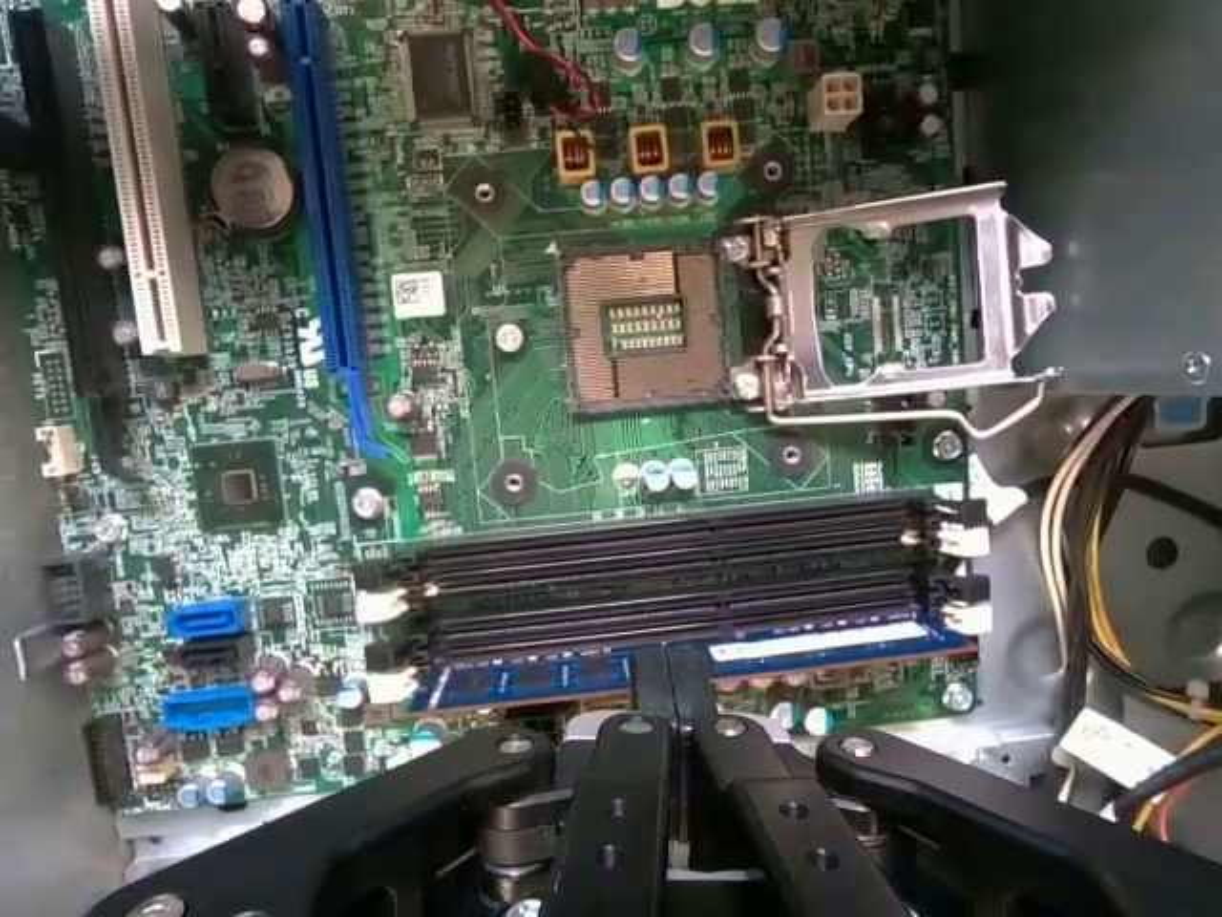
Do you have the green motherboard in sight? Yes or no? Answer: Yes
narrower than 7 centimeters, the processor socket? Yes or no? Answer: Yes
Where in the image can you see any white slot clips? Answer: (965,616)
